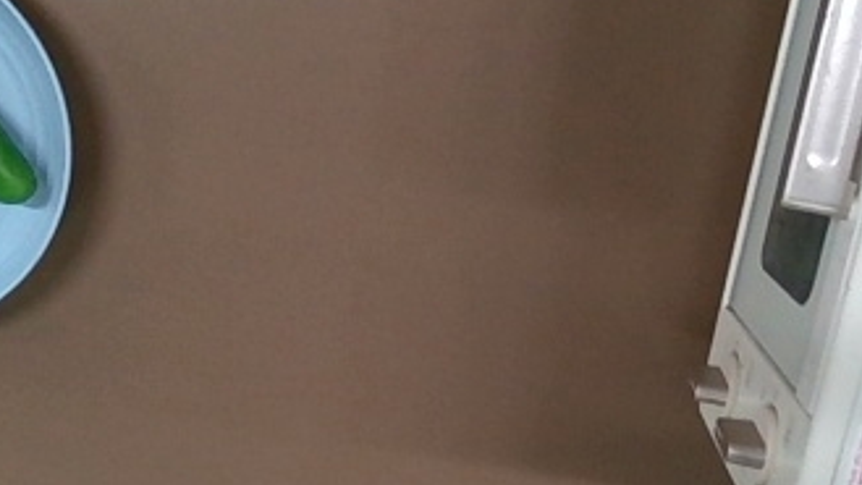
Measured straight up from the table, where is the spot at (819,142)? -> about 193 mm
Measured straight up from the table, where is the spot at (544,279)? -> about 0 mm
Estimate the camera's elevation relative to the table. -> about 576 mm
